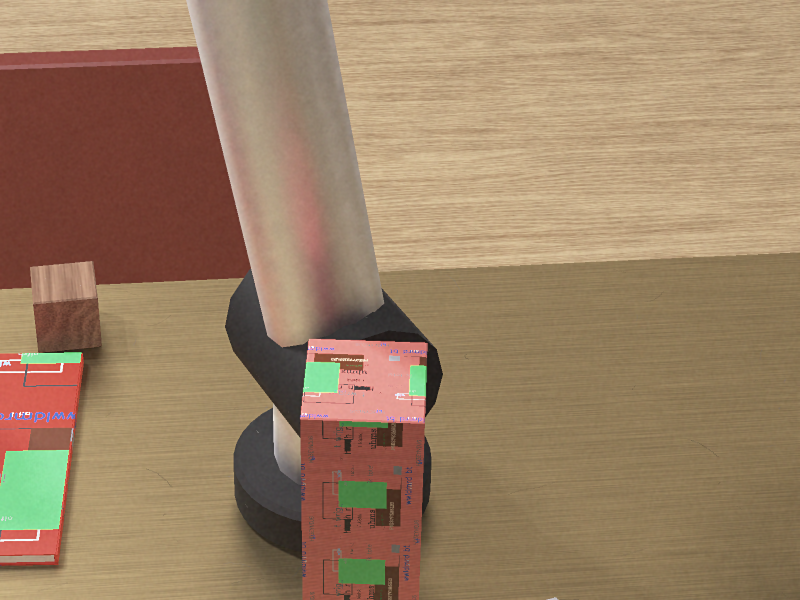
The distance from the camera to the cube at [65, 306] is 4.9ft.
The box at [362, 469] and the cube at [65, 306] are 1.3ft apart.
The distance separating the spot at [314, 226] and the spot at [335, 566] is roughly 0.7ft.
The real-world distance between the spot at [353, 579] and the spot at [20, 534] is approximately 0.8ft.
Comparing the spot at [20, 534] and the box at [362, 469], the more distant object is the spot at [20, 534].
